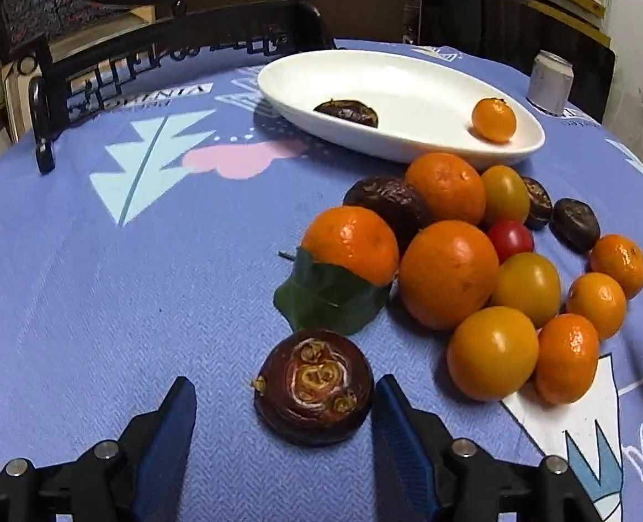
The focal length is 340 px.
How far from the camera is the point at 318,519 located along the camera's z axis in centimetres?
8.8

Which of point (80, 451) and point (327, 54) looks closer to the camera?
point (80, 451)

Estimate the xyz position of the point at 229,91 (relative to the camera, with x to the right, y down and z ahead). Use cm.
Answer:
(-9.4, -18.5, 32.5)

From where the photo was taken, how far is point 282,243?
0.565 feet

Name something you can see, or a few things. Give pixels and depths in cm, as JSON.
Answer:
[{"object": "loose mangosteen", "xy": [313, 386], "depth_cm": 10.3}, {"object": "plate", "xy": [403, 143], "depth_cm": 18.4}, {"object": "table", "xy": [72, 322], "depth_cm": 13.3}]

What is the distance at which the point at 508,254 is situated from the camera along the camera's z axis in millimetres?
152

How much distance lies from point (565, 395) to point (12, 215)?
37.4cm

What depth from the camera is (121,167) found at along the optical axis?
222mm

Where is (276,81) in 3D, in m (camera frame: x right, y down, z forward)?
(-0.036, -0.163, 0.274)

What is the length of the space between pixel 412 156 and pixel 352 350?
131 millimetres

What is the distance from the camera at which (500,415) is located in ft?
0.379

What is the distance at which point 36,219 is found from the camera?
186 mm

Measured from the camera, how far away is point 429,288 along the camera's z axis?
12.1cm

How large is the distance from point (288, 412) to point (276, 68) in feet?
0.982

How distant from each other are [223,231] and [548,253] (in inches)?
7.79

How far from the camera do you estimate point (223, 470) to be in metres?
0.098

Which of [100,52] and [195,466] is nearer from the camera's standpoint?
[195,466]

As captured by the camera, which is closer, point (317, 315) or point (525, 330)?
point (525, 330)
